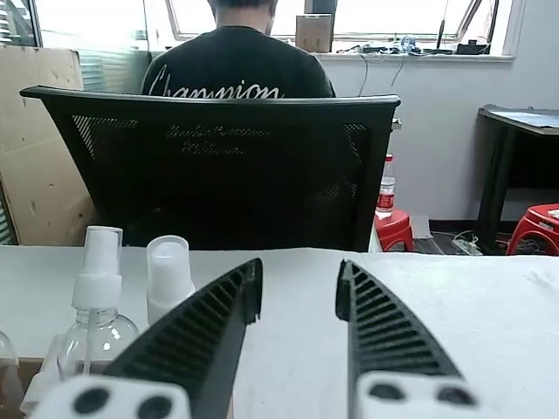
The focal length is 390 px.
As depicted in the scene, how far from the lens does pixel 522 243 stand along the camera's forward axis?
1.48m

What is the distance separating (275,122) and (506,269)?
0.34 metres

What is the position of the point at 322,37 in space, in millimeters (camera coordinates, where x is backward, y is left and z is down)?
(-2044, -184, -892)

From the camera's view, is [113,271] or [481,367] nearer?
[113,271]

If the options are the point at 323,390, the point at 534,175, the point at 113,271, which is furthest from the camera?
the point at 534,175

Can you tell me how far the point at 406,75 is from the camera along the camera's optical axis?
6.498 ft

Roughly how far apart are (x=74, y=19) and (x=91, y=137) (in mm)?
1405

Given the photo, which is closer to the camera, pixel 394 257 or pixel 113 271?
pixel 113 271

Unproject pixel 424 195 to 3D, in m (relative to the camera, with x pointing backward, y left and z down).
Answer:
(-2.168, -0.756, -0.074)

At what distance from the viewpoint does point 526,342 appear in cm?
35.0

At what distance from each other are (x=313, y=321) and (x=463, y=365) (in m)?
0.13

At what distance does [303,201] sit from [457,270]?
0.25 meters

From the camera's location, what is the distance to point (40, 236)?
119.6 centimetres

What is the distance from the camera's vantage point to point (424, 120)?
203.7cm

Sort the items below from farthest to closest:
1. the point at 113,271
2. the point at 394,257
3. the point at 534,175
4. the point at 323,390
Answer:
the point at 534,175, the point at 394,257, the point at 323,390, the point at 113,271

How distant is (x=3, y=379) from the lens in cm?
22.2

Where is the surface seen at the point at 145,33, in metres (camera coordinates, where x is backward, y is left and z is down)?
(-2.215, 0.793, -0.985)

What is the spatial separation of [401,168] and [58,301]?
1.95 m

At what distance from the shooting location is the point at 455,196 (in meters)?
2.16

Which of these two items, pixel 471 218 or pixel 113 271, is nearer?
pixel 113 271

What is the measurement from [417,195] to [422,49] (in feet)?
2.48

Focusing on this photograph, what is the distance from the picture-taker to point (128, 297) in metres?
0.41

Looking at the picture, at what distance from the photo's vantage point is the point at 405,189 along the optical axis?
216.6 centimetres
